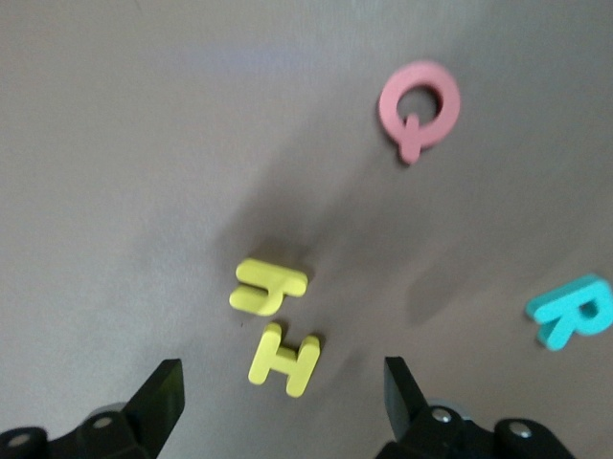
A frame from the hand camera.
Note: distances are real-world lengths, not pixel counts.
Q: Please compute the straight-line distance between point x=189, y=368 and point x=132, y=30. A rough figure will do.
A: 16 centimeters
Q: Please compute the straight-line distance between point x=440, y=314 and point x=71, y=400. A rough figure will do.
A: 20 centimeters
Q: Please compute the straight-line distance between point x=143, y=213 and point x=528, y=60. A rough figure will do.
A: 18 centimeters
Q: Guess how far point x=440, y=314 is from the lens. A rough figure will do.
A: 18 centimeters
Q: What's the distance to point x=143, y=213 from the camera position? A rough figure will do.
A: 17 centimeters
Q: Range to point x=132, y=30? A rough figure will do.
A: 15 centimeters
